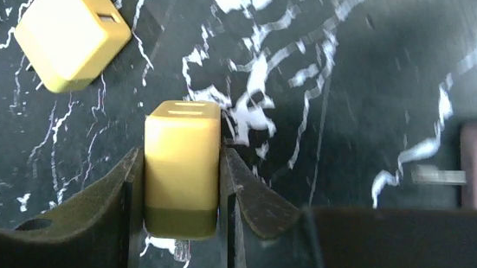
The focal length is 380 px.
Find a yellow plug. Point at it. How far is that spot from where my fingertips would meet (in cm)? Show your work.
Where the fingertips would meet: pixel (183, 155), depth ~ 14.9 cm
Yellow plug: pixel (74, 31), depth ~ 16.7 cm
Ahead = object depth - fingertip depth = 16.7 - 14.9 = 1.8 cm
Right of the fingertips ~ -5.0 cm
Down from the fingertips ~ -5.3 cm
Straight-line distance = sqrt(ahead**2 + right**2 + down**2) = sqrt(1.8**2 + (-5.0)**2 + (-5.3)**2) = 7.5 cm
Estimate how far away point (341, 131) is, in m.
0.14
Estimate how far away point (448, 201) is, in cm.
13.2
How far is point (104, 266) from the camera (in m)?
0.09
